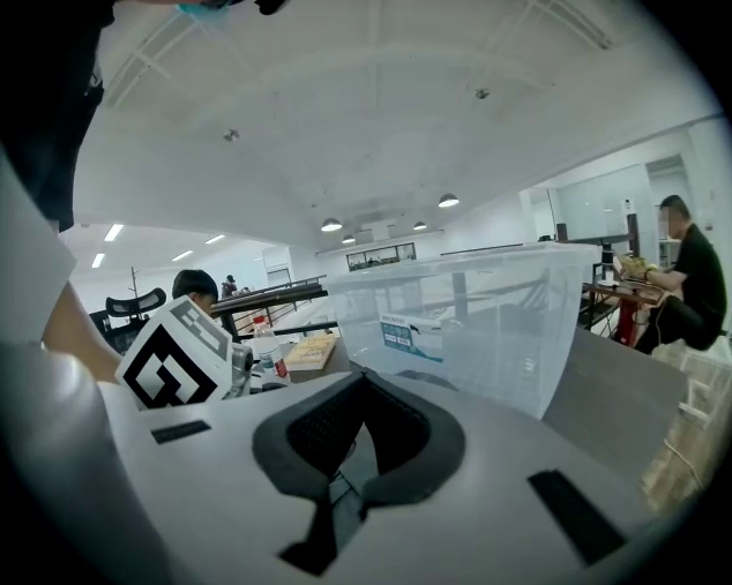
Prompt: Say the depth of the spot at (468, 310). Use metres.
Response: 0.251 metres or so.

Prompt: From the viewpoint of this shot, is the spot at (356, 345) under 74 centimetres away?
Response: Yes

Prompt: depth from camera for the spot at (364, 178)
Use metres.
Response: 4.089 metres, roughly.

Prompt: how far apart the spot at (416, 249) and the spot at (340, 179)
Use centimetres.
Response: About 519.3 centimetres, straight-line.

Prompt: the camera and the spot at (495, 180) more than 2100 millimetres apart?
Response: Yes

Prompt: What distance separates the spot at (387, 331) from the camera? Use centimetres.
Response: It's roughly 40.0 centimetres from the lens.

